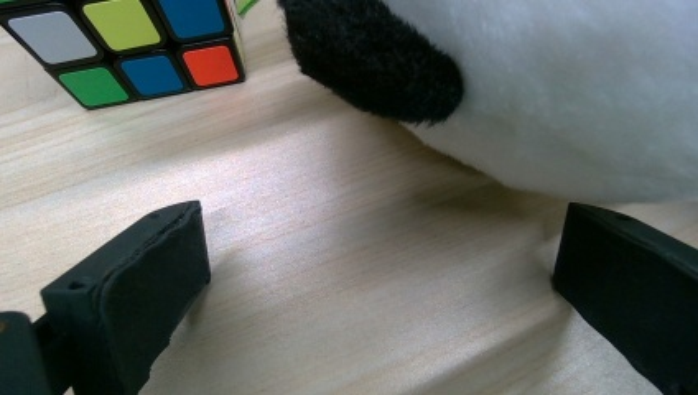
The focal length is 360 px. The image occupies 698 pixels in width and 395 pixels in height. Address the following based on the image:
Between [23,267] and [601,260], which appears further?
[23,267]

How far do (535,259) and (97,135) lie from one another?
5.57 inches

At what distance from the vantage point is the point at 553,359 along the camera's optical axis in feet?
0.289

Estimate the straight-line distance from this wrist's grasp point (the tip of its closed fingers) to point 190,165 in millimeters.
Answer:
61

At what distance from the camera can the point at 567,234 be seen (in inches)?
3.14

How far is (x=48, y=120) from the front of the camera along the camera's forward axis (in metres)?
0.120

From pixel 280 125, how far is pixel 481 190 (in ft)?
0.221

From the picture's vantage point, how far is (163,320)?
2.75 inches

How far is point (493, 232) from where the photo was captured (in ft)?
0.336

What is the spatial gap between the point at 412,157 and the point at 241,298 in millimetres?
66

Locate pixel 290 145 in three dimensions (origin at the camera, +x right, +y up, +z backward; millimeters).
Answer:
(-19, 17, -115)

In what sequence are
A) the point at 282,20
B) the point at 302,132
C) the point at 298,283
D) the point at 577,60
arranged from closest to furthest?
the point at 577,60, the point at 298,283, the point at 302,132, the point at 282,20

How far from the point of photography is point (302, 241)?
0.102 metres

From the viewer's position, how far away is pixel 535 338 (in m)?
0.090

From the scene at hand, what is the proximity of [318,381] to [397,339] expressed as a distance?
0.022m

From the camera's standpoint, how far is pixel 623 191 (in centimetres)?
6.3

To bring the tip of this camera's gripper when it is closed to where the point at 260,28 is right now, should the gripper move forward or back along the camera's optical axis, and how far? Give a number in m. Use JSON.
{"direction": "forward", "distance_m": 0.028}

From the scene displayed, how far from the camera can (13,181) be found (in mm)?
110

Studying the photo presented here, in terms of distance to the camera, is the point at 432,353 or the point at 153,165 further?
the point at 153,165

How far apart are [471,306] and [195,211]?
0.239 ft

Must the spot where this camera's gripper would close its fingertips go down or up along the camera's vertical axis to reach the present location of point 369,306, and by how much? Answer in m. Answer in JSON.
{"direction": "down", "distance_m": 0.027}

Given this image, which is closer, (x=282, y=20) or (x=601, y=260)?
(x=601, y=260)

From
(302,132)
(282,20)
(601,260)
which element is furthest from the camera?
(282,20)

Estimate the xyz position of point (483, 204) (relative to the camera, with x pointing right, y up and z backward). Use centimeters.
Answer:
(4.0, -0.2, -10.6)

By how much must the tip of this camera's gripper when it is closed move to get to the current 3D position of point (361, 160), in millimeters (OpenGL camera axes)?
(-6, 14, -1)

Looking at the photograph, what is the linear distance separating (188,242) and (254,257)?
25 mm

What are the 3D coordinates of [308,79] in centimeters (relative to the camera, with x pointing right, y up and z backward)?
(-1.4, 4.2, -12.8)
